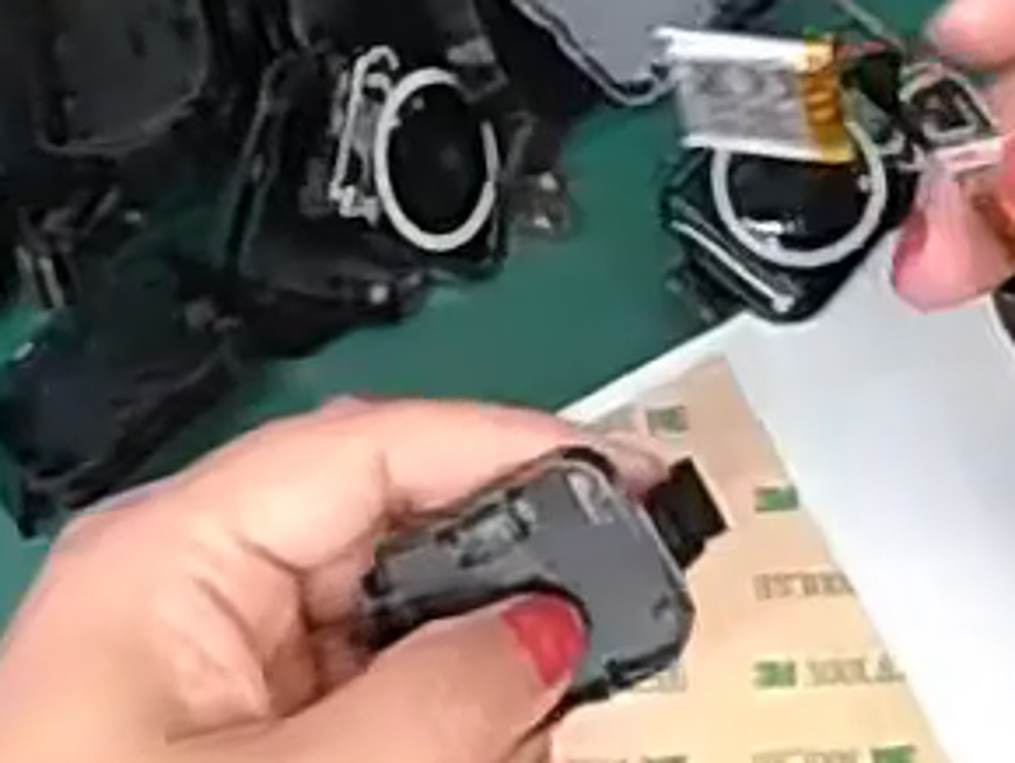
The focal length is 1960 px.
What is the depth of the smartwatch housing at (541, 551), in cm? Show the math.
Edge pixels: (361, 598), (693, 601)
Real size ≈ 4.6 cm
Size in pixels = √((693 - 361)² + (601 - 598)²) = 332 px
Distance = focal length × real size / size in pixels = 1960 × 4.6 / 332 = 27.2 cm
